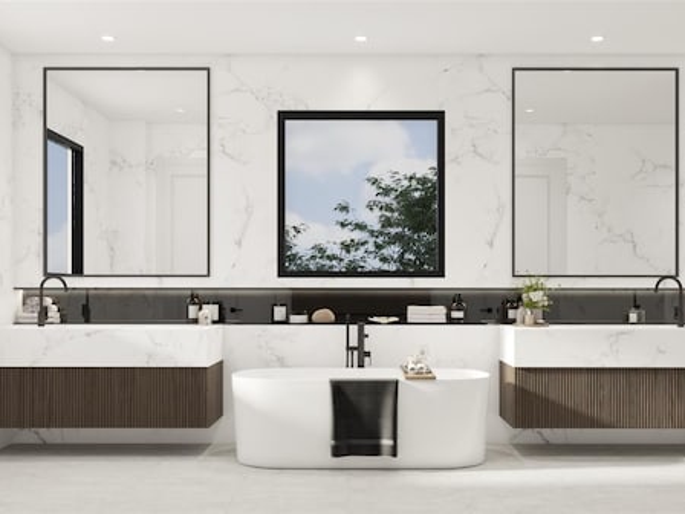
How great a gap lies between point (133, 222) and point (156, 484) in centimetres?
202

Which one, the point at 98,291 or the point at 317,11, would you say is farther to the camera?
the point at 98,291

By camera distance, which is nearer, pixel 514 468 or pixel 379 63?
pixel 514 468

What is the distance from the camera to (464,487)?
4951mm

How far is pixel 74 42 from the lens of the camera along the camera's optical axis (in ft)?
20.1

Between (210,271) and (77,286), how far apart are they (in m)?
0.93

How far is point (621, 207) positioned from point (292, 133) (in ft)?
7.65

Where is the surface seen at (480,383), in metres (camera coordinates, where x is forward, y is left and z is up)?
(5.42, -0.82, -0.75)

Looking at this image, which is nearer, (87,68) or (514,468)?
(514,468)

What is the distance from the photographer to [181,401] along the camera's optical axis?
228 inches

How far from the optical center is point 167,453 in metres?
5.99

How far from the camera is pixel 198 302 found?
21.1 ft

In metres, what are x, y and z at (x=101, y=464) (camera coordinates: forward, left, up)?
(5.66, 1.46, -1.26)

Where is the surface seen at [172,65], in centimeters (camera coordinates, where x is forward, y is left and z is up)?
(641, 118, 133)

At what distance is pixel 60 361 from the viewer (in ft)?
19.0

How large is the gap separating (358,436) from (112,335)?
1.69 meters

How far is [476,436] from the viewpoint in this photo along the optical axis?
5.45m

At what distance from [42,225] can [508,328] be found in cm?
326

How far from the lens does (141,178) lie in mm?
6409

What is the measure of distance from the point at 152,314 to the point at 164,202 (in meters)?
0.79

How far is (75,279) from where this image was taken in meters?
6.45
